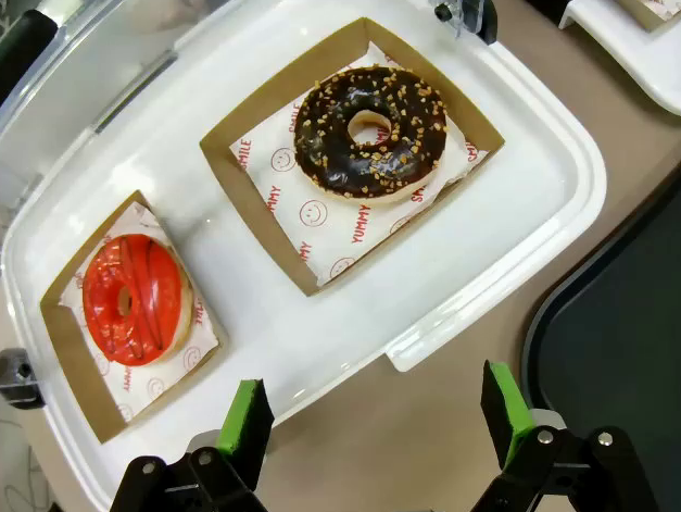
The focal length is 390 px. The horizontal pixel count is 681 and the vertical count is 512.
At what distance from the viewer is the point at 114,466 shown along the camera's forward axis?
258 mm

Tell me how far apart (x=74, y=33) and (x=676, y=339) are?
0.489 m

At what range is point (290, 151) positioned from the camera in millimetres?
262

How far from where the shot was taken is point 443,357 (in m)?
0.227

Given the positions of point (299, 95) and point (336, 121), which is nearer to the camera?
point (336, 121)

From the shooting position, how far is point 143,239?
0.801ft

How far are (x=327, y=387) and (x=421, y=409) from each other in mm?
60

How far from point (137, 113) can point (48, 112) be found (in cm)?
8.3

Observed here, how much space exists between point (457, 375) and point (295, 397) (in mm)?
101

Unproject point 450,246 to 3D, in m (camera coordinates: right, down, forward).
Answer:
(0.066, -0.006, 0.232)

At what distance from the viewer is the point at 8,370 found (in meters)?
0.231

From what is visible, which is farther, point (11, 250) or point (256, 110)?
point (11, 250)

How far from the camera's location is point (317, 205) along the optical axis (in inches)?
9.90

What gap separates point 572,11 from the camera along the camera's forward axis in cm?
21.6

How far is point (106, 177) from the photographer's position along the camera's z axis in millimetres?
302

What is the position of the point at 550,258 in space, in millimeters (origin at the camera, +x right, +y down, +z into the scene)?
(118, 1, 201)

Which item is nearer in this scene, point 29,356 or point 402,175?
point 402,175
